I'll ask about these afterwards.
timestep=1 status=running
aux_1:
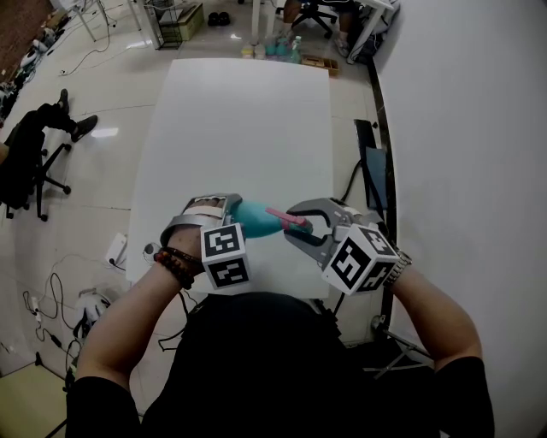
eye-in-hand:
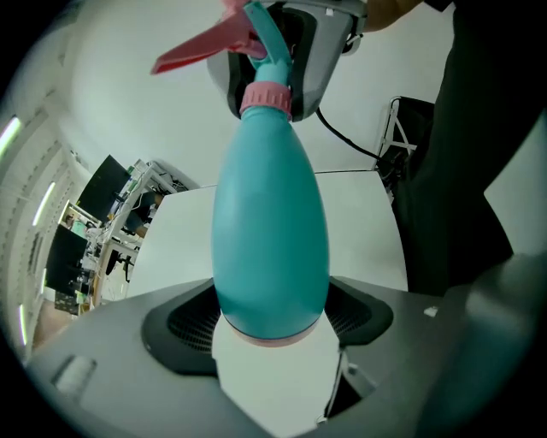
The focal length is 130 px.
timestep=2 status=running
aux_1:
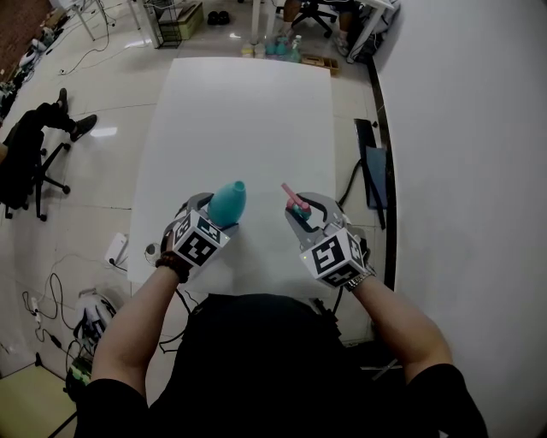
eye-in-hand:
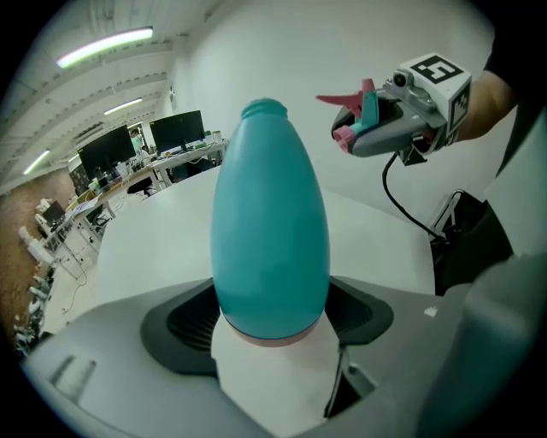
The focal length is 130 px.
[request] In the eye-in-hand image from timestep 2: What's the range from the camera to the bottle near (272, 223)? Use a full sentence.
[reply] The scene depth at the bottle near (272, 223) is 5.1 cm.
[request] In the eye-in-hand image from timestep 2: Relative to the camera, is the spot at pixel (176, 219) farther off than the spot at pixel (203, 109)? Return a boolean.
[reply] False
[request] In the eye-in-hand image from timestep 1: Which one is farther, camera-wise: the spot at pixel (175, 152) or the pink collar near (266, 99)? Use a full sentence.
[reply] From the camera's viewpoint, the farther of the spot at pixel (175, 152) and the pink collar near (266, 99) is the spot at pixel (175, 152).
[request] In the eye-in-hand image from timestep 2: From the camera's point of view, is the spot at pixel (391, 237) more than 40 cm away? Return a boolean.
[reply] False
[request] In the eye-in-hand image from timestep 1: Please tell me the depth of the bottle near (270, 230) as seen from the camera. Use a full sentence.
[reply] Relative to the camera, the bottle near (270, 230) sits at a depth of 5.3 cm.
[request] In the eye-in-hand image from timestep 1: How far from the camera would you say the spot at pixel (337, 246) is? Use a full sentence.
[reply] The distance between the lens and the spot at pixel (337, 246) is 20.9 cm.
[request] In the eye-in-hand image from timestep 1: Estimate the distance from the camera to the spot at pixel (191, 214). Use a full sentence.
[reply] The spot at pixel (191, 214) has a depth from the camera of 37.0 cm.
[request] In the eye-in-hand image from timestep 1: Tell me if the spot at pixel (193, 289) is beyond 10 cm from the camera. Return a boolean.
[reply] False
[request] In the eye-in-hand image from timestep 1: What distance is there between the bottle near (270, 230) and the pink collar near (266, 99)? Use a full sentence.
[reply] Between the bottle near (270, 230) and the pink collar near (266, 99), the distance is 6.5 cm.
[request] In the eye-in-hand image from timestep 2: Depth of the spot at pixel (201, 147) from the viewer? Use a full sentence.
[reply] From where the picture was taken, the spot at pixel (201, 147) is about 130.4 cm away.
